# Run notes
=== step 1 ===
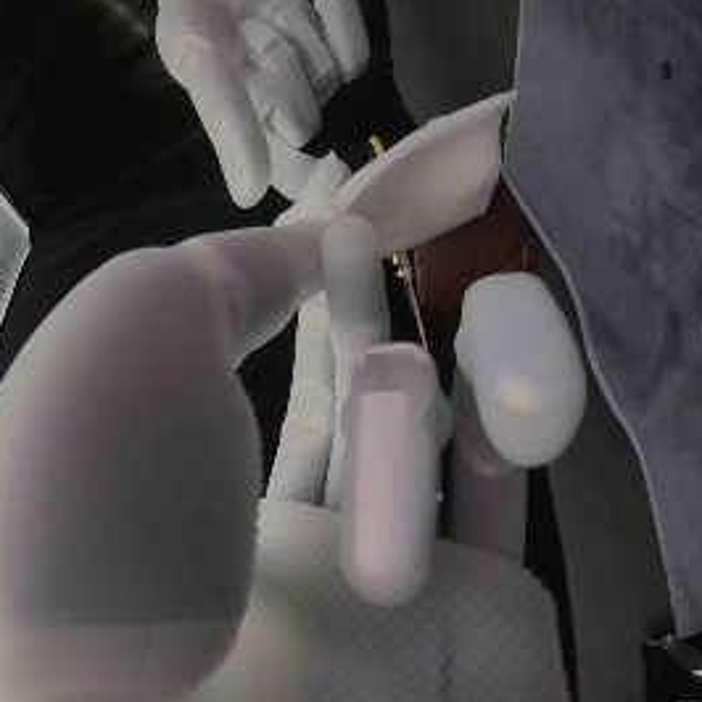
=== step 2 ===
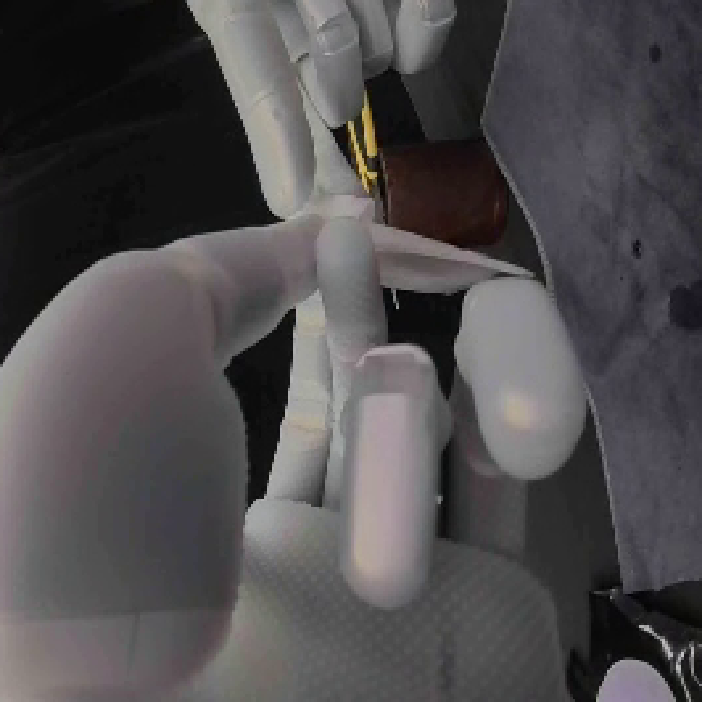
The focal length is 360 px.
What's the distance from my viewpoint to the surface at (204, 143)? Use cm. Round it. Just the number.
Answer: 88
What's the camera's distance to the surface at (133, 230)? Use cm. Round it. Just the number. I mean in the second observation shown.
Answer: 81
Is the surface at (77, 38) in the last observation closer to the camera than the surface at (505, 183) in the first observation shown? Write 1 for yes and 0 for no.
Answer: 0
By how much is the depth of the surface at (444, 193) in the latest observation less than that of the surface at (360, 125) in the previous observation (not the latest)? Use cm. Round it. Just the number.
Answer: 75
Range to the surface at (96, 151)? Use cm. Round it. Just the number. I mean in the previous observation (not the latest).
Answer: 101
